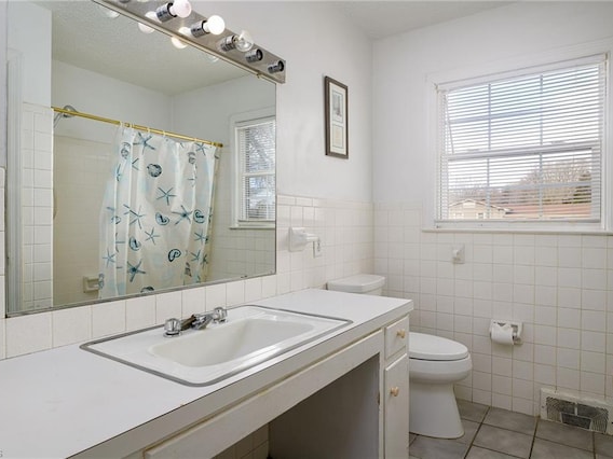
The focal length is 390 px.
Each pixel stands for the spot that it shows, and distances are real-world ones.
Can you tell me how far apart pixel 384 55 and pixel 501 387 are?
2.43 m

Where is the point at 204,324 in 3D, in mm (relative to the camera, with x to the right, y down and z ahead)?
(-352, 329, 1342)

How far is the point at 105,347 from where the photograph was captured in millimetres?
1126

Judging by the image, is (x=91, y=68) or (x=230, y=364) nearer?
(x=230, y=364)

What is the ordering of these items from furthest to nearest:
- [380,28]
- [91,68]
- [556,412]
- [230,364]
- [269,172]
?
[380,28]
[556,412]
[269,172]
[91,68]
[230,364]

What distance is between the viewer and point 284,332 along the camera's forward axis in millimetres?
1474

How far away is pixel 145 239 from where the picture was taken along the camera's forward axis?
1434mm

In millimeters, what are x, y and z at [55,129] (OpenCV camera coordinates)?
(-742, -295, 1145)

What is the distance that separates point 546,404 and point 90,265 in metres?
2.56

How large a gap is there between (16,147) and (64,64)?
0.99 ft

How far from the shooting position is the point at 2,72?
3.41ft

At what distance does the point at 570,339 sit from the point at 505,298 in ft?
1.30

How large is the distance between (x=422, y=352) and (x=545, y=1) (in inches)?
86.3

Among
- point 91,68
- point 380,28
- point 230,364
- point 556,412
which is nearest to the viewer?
point 230,364

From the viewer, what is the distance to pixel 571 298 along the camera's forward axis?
2.31 metres

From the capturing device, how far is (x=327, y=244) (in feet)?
7.87

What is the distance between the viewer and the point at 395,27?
2.75 m

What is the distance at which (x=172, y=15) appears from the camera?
1.40 metres

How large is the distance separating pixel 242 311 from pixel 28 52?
3.66 feet

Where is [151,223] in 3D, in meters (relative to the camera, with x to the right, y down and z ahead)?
(-0.58, -0.02, 1.46)

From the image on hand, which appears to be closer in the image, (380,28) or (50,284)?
(50,284)

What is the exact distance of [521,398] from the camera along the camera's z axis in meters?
2.44
